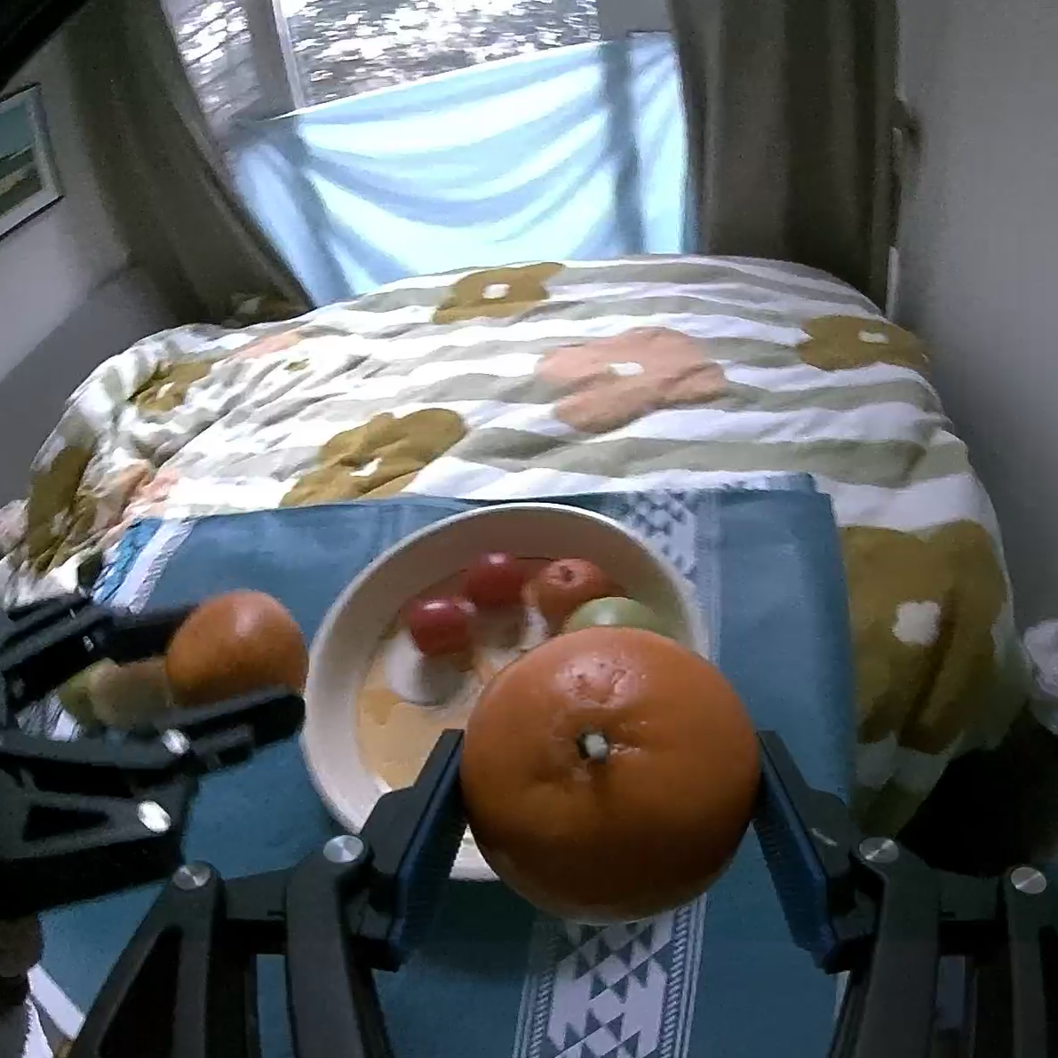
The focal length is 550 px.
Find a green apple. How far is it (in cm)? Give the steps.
Location: (602, 611)
Edges: (572, 613), (660, 617)
Apparent size = sqrt((660 - 572)**2 + (617 - 613)**2) = 88 px
True size ~ 3.9 cm
Depth = focal length * true size / apparent size = 550 * 3.9 / 88 = 24.4 cm
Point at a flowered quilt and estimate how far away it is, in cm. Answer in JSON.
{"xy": [637, 371], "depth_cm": 76.4}
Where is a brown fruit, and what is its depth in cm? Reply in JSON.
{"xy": [607, 751], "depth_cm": 8.5}
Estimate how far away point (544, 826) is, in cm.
8.3
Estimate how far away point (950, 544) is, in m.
0.49
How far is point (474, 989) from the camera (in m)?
0.19
